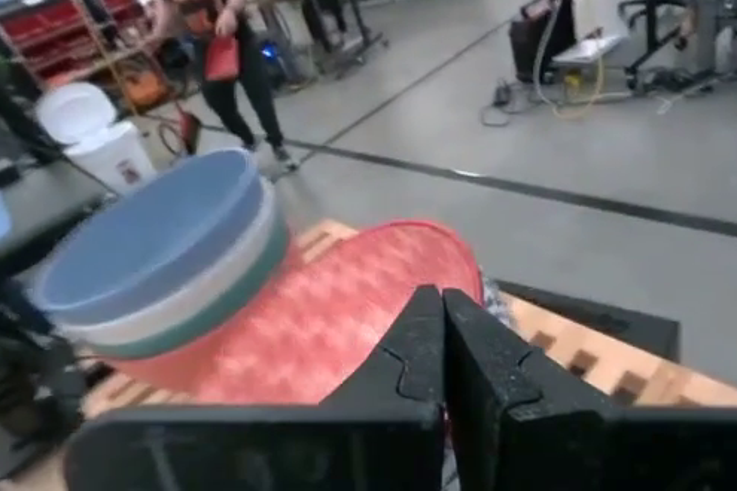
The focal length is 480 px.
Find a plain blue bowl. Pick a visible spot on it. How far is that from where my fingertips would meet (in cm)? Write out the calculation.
Where the fingertips would meet: pixel (444, 309), depth ≈ 10.9 cm
Plain blue bowl: pixel (143, 246), depth ≈ 34.8 cm
Ahead = object depth - fingertip depth = 34.8 - 10.9 = 23.9 cm
Right of the fingertips ≈ -19.5 cm
Down from the fingertips ≈ -0.4 cm
Straight-line distance = √(ahead² + right² + down²) = √(23.9² + (-19.5)² + (-0.4)²) = 30.8 cm
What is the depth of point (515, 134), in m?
2.483
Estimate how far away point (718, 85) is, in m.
2.278
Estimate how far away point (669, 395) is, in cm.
23.4
